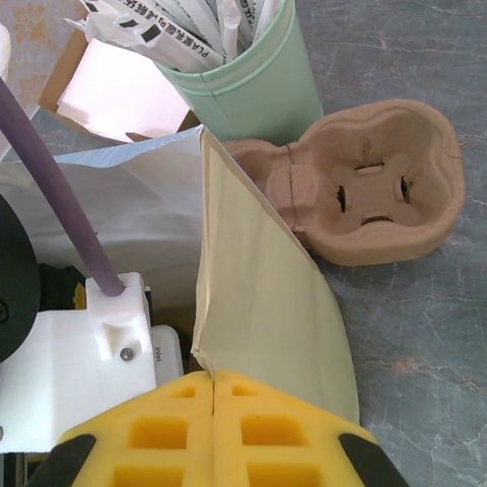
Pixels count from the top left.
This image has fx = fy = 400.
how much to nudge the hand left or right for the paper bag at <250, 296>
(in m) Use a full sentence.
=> For the fingers to line up with the paper bag at <250, 296>, the hand should shift 0.01 metres right.
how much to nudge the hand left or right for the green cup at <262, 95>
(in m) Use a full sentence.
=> For the fingers to line up with the green cup at <262, 95>, the hand should shift 0.03 metres right.
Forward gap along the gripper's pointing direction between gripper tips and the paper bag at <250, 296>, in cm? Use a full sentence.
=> For the fingertips to be even with the paper bag at <250, 296>, the arm must advance 3 centimetres.
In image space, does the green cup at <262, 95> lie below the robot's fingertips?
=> No.
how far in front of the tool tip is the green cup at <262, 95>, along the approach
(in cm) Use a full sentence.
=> Depth-wise, along the approach, the green cup at <262, 95> lies in front of the fingers by 23 centimetres.
